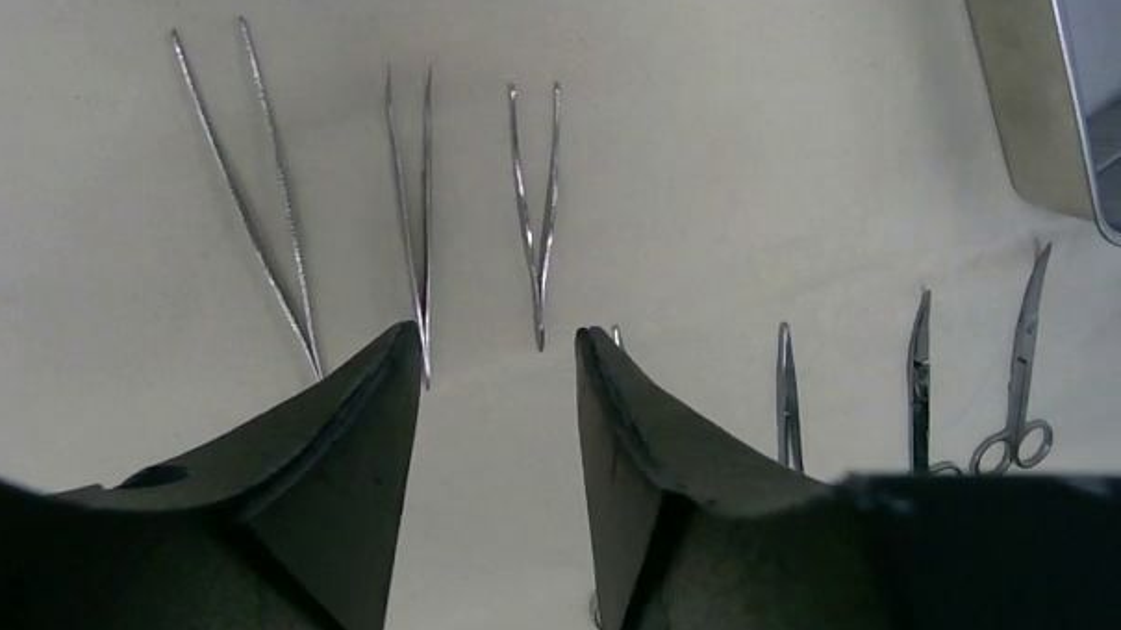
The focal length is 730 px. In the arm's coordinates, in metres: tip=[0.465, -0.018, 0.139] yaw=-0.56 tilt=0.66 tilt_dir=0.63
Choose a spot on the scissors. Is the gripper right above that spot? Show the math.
Scissors: at (1020, 428)
Going straight down, the gripper lands at: (421, 216)
Gap right in the picture ≈ 0.313 m
Gap up in the picture ≈ -0.134 m
Picture right, in the arm's axes = (cos(yaw), sin(yaw)) = (cos(-0.56), sin(-0.56)) = (0.847, -0.531)
Picture up, in the arm's axes = (-sin(yaw), cos(yaw)) = (0.531, 0.847)
Move = gap right × picture right + gap up × picture up = 0.313 × (0.847, -0.531) + (-0.134) × (0.531, 0.847) = (0.194, -0.280) m
New position = tip + move = (0.465, -0.018) + (0.194, -0.280) = (0.659, -0.298) m
Length of the move = √(0.194² + (-0.280)²) = 0.341 m
Lined up (within 0.02 m)? 0.341 ≥ 0.02, so no
